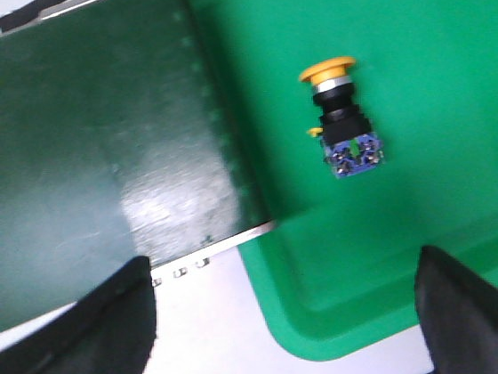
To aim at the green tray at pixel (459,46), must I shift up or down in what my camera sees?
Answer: Up
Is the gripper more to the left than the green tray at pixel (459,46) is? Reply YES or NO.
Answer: YES
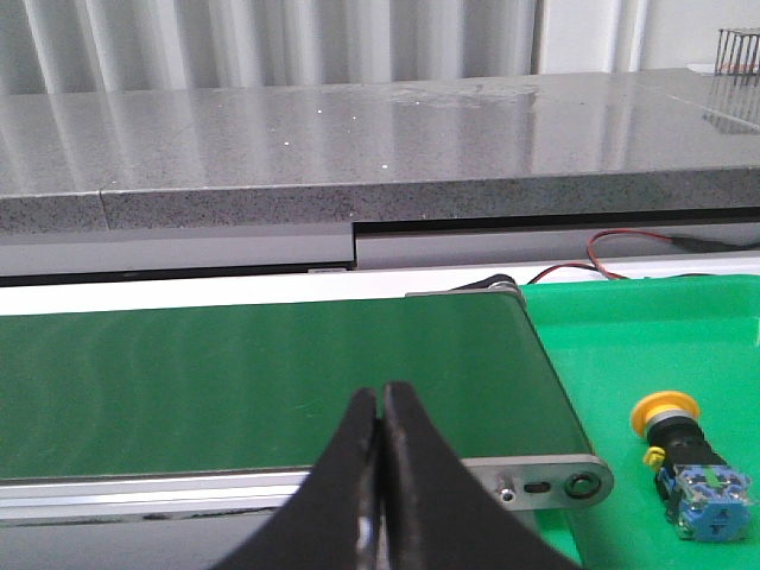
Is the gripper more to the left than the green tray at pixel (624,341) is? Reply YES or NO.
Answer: YES
